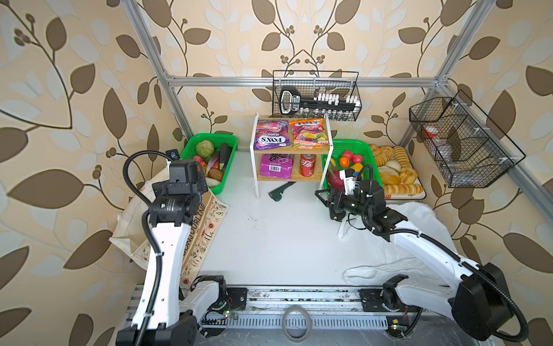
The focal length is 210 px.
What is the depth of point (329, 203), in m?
0.71
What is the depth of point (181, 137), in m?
1.13
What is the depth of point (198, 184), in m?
0.62
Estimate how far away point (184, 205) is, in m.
0.45
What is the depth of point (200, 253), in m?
0.85
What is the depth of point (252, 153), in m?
0.77
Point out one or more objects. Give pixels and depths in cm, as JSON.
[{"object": "orange fruit candy bag", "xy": [306, 135], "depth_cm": 77.0}, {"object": "purple grape candy bag", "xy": [277, 165], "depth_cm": 85.5}, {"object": "green cabbage", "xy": [205, 148], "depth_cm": 112.2}, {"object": "purple Fox's candy bag", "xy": [267, 136], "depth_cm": 77.8}]
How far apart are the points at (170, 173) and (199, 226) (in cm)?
41.6
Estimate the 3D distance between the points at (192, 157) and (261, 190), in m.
0.42
